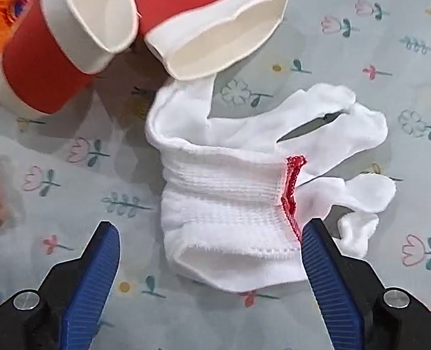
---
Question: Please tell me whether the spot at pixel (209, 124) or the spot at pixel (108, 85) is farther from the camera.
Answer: Between the spot at pixel (209, 124) and the spot at pixel (108, 85), the one lying at greater depth is the spot at pixel (108, 85).

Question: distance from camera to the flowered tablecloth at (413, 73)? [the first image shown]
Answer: The estimated depth of the flowered tablecloth at (413, 73) from the camera is 18.2 centimetres.

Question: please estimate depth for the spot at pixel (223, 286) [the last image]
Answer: The camera is separated from the spot at pixel (223, 286) by 14.3 centimetres.

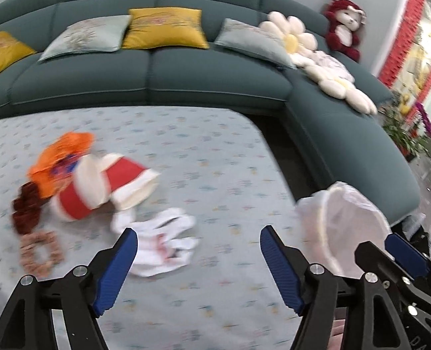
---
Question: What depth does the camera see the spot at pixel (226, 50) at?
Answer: From the look of it, the spot at pixel (226, 50) is 92.6 centimetres from the camera.

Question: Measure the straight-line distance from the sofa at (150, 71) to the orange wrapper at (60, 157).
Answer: Measured in 3D, the distance from the sofa at (150, 71) to the orange wrapper at (60, 157) is 60.5 centimetres.

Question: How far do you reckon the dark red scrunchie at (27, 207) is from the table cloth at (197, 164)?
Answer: The distance from the dark red scrunchie at (27, 207) to the table cloth at (197, 164) is 30.6 centimetres.

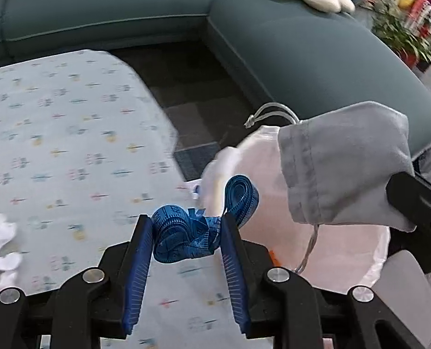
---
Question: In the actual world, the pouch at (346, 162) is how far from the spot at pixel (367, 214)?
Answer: The pouch at (346, 162) and the spot at pixel (367, 214) are 3.2 centimetres apart.

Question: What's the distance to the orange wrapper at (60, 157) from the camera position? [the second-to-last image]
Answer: Along the camera's viewing axis, the orange wrapper at (60, 157) is 29.2 centimetres out.

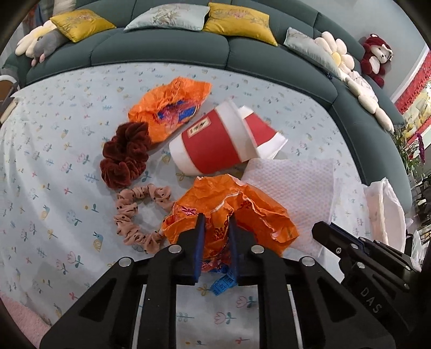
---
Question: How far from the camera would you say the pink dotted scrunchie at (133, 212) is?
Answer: From where the picture was taken, the pink dotted scrunchie at (133, 212) is about 15.2 centimetres away.

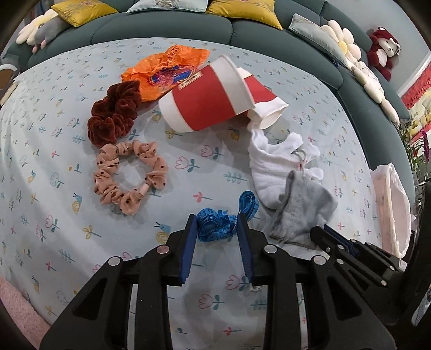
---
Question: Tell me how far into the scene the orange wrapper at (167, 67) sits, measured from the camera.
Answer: From the look of it, the orange wrapper at (167, 67) is 20.7 centimetres from the camera.

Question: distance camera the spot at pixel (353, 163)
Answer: The estimated depth of the spot at pixel (353, 163) from the camera is 23.4 centimetres.

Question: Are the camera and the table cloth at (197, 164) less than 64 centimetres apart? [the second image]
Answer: Yep.

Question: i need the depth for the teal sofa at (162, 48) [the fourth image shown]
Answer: The depth of the teal sofa at (162, 48) is 55.0 centimetres.

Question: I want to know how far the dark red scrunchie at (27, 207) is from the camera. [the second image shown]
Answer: The dark red scrunchie at (27, 207) sits 20.8 centimetres from the camera.

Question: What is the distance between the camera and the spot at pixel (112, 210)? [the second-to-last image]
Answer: From where the picture was taken, the spot at pixel (112, 210) is about 15.8 centimetres away.

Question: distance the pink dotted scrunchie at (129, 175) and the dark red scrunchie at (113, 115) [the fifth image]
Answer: Straight-line distance, the pink dotted scrunchie at (129, 175) to the dark red scrunchie at (113, 115): 6.9 centimetres.

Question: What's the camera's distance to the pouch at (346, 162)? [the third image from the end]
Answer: The z-distance from the camera to the pouch at (346, 162) is 15.2 centimetres.

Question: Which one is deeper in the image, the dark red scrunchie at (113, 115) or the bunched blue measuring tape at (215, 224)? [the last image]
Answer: Comparing the dark red scrunchie at (113, 115) and the bunched blue measuring tape at (215, 224), the more distant object is the dark red scrunchie.

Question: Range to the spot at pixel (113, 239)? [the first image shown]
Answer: From the look of it, the spot at pixel (113, 239) is 11.7 centimetres from the camera.

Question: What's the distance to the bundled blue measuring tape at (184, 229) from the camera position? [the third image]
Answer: Measured from the camera, the bundled blue measuring tape at (184, 229) is 12.3 centimetres away.

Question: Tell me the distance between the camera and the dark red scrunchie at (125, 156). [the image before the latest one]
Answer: The camera is separated from the dark red scrunchie at (125, 156) by 17.2 centimetres.

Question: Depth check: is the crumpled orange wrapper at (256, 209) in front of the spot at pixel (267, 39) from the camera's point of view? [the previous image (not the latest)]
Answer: Yep.

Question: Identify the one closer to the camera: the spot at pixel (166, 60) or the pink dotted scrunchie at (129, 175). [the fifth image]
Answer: Comparing how far the spot at pixel (166, 60) and the pink dotted scrunchie at (129, 175) are from the camera, the nearer is the pink dotted scrunchie at (129, 175).

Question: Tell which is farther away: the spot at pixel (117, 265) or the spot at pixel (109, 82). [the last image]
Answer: Of the spot at pixel (117, 265) and the spot at pixel (109, 82), the one sitting further away is the spot at pixel (109, 82).

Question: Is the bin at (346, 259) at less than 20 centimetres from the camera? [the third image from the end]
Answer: Nope.

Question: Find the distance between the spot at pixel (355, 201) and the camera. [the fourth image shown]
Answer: Seen from the camera, the spot at pixel (355, 201) lies at a depth of 24.7 centimetres.

